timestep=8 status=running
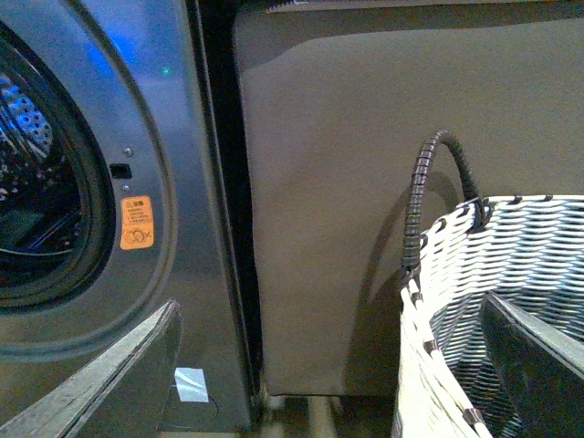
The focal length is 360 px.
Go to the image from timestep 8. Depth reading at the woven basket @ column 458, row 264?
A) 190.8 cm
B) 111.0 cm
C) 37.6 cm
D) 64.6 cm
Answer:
C) 37.6 cm
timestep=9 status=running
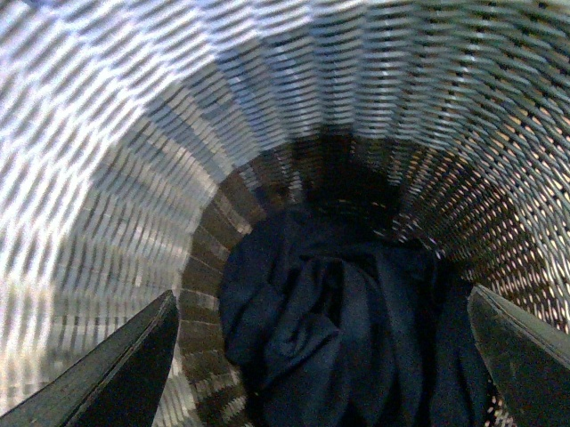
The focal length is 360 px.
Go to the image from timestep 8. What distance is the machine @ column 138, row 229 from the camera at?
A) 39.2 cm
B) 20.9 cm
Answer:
A) 39.2 cm
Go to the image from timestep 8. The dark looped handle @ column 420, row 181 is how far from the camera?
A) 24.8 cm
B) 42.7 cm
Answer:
A) 24.8 cm
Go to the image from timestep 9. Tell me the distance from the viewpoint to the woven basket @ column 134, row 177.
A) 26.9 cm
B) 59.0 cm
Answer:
A) 26.9 cm
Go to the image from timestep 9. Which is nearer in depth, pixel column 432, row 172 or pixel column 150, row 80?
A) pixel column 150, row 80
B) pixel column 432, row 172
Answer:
A) pixel column 150, row 80
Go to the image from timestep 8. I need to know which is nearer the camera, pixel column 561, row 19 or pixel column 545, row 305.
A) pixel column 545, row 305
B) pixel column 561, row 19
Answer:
B) pixel column 561, row 19
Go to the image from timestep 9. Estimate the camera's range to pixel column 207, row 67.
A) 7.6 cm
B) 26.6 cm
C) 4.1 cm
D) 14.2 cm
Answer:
B) 26.6 cm
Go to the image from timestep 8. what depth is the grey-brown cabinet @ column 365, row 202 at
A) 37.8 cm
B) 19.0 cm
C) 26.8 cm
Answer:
A) 37.8 cm
